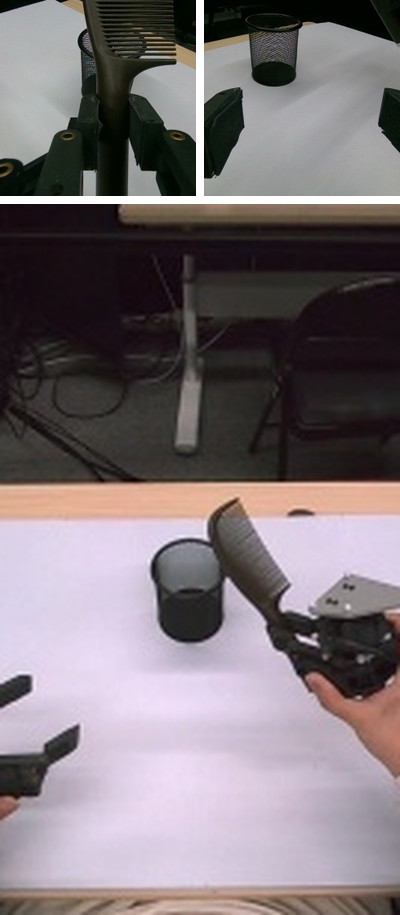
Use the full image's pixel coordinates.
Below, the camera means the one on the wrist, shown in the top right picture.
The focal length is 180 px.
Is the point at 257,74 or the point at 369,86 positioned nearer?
the point at 257,74

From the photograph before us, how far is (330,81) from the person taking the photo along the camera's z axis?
1.107 feet

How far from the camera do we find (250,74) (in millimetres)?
336

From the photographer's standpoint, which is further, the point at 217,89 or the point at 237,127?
the point at 217,89

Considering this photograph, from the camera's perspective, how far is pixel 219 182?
172 millimetres

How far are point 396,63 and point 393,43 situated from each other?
0.157 m

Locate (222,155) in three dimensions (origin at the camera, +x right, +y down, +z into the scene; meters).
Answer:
(-0.036, 0.026, 0.078)

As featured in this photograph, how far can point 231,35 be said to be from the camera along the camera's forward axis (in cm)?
107.3

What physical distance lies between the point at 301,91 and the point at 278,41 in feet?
0.302

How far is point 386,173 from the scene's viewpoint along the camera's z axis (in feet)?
0.645

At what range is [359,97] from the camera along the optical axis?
1.004 ft

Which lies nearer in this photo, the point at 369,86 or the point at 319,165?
the point at 319,165

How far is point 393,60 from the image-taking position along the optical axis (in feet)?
1.455

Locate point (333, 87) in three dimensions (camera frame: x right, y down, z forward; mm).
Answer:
(57, -19, 323)

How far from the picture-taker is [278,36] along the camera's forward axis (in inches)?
10.09

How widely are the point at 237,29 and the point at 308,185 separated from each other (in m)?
1.204

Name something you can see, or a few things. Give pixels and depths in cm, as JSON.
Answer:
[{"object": "cup", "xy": [273, 49], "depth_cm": 26.8}]

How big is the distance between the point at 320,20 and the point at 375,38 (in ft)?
3.475
